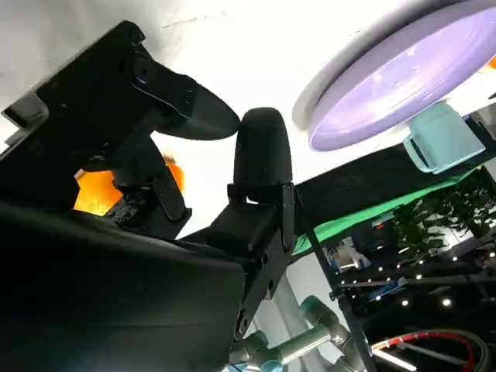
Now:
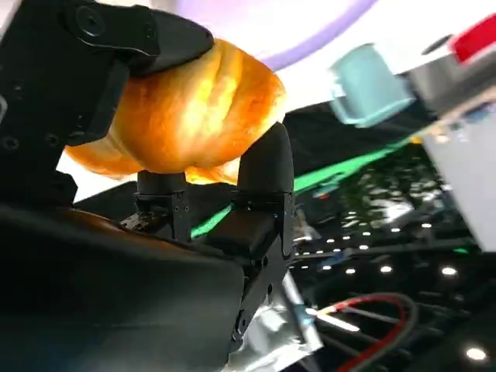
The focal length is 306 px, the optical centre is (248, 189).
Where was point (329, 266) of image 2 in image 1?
[382, 297]
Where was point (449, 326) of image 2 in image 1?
out of view
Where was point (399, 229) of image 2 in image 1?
[458, 258]
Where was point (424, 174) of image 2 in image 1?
[488, 199]
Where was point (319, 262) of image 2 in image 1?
[371, 292]
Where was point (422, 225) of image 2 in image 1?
[490, 255]
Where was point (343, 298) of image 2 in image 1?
[399, 333]
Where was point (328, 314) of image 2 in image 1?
[382, 349]
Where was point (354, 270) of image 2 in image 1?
[410, 302]
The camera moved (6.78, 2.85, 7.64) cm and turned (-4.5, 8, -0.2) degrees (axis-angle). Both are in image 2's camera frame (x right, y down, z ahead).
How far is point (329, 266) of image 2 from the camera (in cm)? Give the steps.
Match in image 1: (382, 297)
Lens distortion: small
Without the rotation = (382, 297) rotated by (4.5, -8, 0.2) degrees = (331, 267)
Shift in x = 331 − 329 = 2 px, too small to triangulate
Depth ≈ 482.9 cm
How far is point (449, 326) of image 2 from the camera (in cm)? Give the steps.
Match in image 1: out of view, so can't triangulate
Depth ≈ 360.5 cm
